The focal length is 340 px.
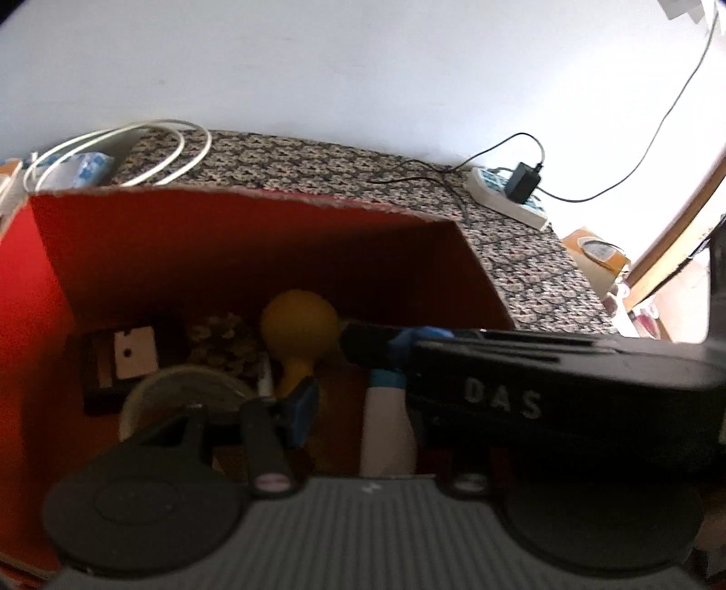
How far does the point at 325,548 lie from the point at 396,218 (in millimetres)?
196

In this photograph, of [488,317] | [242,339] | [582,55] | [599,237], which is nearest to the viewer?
[488,317]

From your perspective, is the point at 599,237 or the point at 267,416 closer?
the point at 267,416

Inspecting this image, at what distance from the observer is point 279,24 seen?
1.148 feet

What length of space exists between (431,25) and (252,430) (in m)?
0.578

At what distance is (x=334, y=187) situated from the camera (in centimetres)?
43.8

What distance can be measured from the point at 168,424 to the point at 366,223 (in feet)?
0.548

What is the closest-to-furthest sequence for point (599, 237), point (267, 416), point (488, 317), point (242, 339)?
point (267, 416), point (488, 317), point (242, 339), point (599, 237)

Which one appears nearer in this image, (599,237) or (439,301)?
(439,301)

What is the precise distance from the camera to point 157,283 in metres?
0.198

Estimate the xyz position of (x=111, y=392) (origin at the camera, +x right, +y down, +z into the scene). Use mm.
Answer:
(-174, 58, 168)

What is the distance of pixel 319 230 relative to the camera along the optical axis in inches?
8.17

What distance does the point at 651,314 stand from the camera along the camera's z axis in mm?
1575

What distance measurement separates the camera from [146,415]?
0.145 m

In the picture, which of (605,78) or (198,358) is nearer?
(198,358)

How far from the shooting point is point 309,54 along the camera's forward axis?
40.2cm

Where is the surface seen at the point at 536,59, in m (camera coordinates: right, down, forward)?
(0.299, -0.452, 0.454)

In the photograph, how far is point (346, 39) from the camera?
39.5cm

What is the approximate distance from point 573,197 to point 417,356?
2.935 feet

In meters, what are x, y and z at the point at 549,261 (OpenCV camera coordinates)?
(0.302, -0.073, 0.530)

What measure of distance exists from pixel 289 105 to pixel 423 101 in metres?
0.228

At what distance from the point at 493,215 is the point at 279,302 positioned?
1.497 feet

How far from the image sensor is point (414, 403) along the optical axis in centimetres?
9.4
